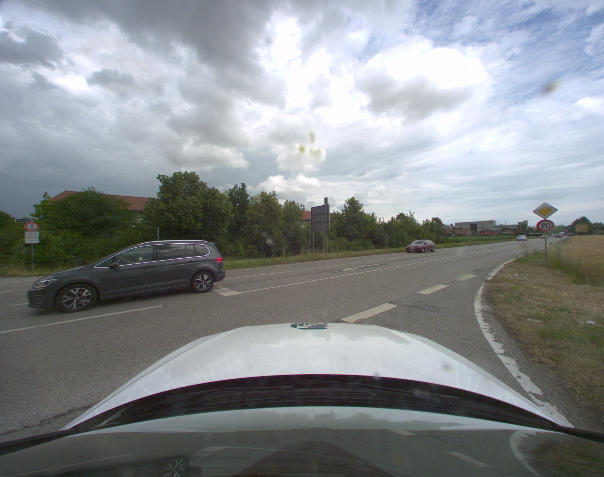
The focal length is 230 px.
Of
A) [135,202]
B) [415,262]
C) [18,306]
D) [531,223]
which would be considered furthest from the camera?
[135,202]

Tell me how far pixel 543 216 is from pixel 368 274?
9303mm

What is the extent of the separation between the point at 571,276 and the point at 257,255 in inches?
837

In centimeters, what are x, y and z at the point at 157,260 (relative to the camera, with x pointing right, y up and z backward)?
(-440, -67, -671)

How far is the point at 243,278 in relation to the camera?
10.1 metres

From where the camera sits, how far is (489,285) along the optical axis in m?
6.94

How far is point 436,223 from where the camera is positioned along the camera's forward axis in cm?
5630

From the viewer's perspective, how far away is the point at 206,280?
7178 mm

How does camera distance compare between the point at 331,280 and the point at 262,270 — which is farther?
the point at 262,270

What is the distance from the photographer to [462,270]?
33.7ft

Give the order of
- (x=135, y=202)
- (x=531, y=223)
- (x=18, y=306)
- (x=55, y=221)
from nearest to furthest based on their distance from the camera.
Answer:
(x=18, y=306)
(x=531, y=223)
(x=55, y=221)
(x=135, y=202)

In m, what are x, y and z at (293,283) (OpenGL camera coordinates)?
(-0.49, -1.67, -8.29)

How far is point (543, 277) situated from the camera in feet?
26.5

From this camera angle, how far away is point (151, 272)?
20.5 ft

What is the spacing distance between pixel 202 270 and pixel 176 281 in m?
0.73

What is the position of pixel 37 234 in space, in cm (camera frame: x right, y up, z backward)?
(-1800, 18, -1513)

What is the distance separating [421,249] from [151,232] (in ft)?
87.3

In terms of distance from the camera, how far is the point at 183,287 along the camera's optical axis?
22.4 feet

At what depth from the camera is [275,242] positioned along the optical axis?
2405cm

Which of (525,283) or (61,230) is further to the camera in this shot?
(61,230)

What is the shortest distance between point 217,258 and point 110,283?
271 cm

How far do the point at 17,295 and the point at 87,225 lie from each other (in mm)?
19379

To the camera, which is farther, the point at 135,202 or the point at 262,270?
the point at 135,202
